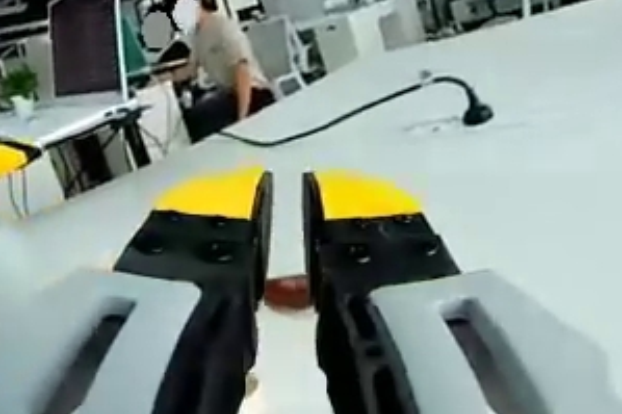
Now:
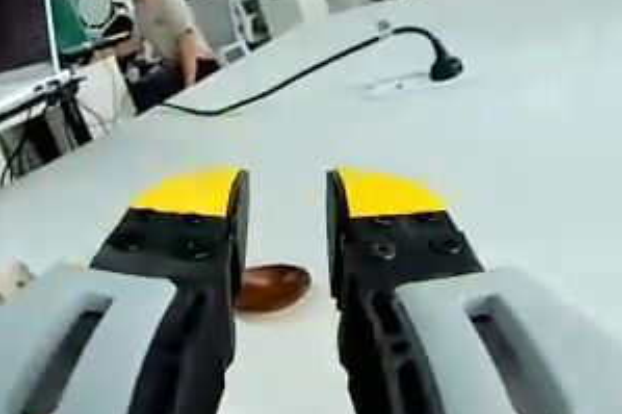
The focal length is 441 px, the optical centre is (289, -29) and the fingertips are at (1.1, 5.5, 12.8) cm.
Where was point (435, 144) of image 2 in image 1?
[459, 183]
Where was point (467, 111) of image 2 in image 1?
[494, 153]
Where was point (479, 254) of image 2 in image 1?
[456, 256]
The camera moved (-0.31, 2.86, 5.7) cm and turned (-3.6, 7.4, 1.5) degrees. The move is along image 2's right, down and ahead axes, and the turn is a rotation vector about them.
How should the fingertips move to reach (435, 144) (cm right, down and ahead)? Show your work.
Same point in image 1: (459, 183)
Lens distortion: too large to triangulate
Estimated depth ≈ 30.5 cm
Right of the camera ≈ 11.2 cm
Down from the camera ≈ 13.2 cm
From the fingertips = (right, down, depth) - fingertips = (11.2, 13.2, 30.5) - (1.1, 5.5, 12.8) = (10.1, 7.7, 17.7) cm
Between the fingers? no
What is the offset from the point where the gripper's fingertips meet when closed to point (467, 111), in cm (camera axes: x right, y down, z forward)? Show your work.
Same point in image 1: (494, 153)
Lens distortion: too large to triangulate
Estimated depth ≈ 33.9 cm
Right of the camera ≈ 15.1 cm
Down from the camera ≈ 11.9 cm
From the fingertips = (right, down, depth) - fingertips = (15.1, 11.9, 33.9) - (1.1, 5.5, 12.8) = (14.0, 6.4, 21.1) cm
Between the fingers? no
